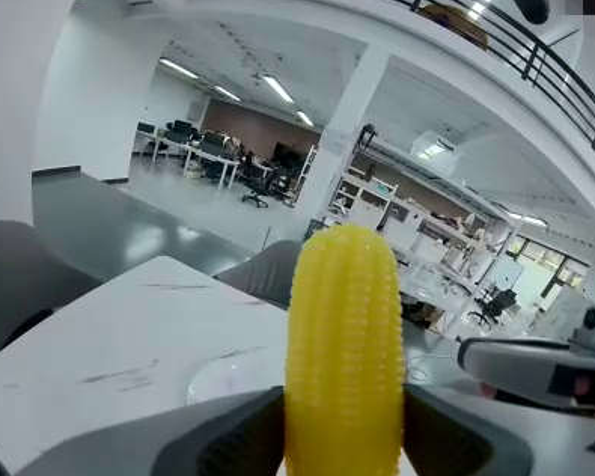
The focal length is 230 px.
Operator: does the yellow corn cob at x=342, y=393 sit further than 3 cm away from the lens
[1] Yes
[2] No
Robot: 1
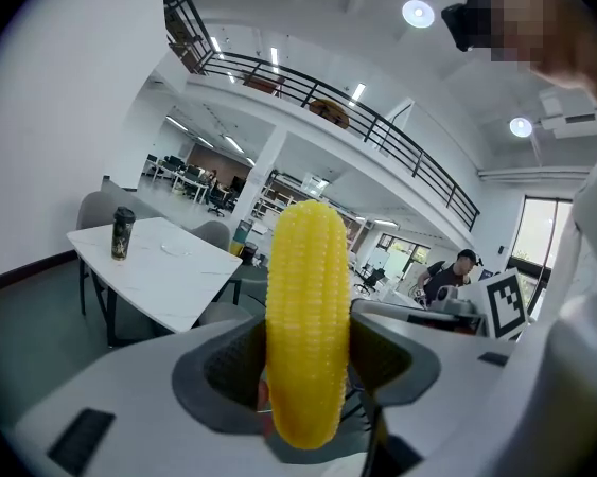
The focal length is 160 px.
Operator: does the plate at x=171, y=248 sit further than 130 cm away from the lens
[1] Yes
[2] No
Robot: 2
